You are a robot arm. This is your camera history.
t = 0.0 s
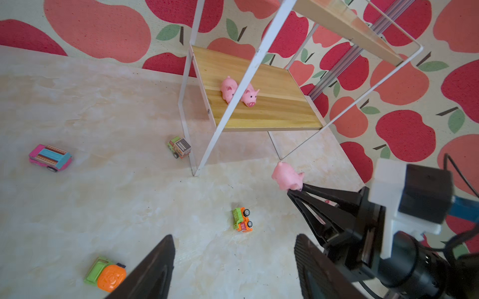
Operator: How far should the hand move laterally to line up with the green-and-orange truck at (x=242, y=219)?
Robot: right: 1.7 centimeters
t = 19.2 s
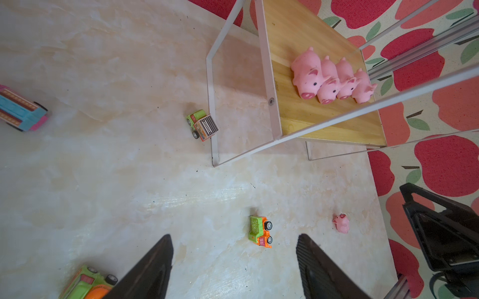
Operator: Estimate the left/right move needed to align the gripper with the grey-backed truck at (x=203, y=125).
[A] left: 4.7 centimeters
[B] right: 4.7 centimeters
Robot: A
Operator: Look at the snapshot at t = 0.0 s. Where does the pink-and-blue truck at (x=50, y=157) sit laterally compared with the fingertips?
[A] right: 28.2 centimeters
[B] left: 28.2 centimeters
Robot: B
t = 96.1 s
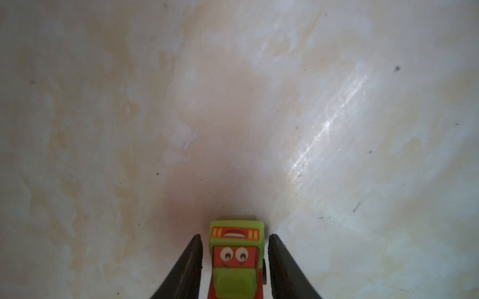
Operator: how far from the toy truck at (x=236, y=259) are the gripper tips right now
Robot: 1.5 centimeters
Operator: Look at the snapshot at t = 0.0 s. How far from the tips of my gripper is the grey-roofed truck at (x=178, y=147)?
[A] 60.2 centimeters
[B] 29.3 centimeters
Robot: B
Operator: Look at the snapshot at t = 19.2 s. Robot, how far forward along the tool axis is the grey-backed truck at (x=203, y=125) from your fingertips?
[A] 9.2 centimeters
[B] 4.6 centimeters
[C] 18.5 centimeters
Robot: C
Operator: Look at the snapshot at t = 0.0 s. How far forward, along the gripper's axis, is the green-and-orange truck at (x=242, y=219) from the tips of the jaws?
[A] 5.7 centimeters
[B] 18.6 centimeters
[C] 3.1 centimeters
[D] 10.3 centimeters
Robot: B
